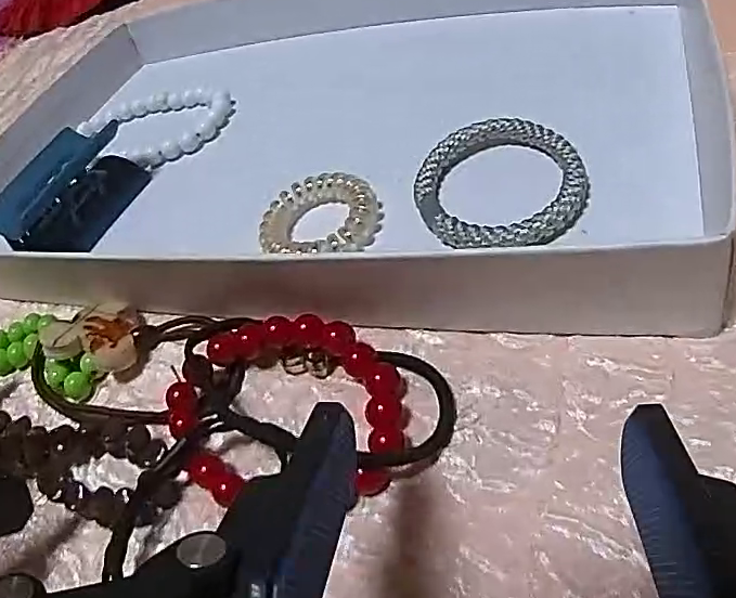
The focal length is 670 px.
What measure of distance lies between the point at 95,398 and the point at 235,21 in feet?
0.826

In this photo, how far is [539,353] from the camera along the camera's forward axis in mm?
169

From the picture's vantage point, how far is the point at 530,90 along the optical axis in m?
0.254

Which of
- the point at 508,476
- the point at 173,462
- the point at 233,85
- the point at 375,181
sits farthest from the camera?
the point at 233,85

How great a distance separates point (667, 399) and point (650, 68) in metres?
0.159

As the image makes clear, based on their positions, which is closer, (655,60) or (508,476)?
(508,476)

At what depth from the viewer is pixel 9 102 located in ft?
1.556

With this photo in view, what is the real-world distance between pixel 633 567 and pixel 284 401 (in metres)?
0.101

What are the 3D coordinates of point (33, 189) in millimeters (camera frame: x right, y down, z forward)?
(-153, -46, 272)

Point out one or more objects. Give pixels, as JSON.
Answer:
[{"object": "white tray", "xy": [701, 89]}, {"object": "white bead bracelet", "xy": [169, 116]}]

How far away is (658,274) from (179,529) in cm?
13.6

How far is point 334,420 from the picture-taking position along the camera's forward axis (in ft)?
0.384

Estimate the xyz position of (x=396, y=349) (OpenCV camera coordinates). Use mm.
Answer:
(8, 14, 184)

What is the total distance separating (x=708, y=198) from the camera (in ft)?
0.583

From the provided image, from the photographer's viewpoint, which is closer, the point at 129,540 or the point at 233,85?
the point at 129,540

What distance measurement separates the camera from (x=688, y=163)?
0.200m

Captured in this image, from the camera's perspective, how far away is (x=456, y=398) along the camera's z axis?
168 mm

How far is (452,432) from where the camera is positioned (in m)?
0.161
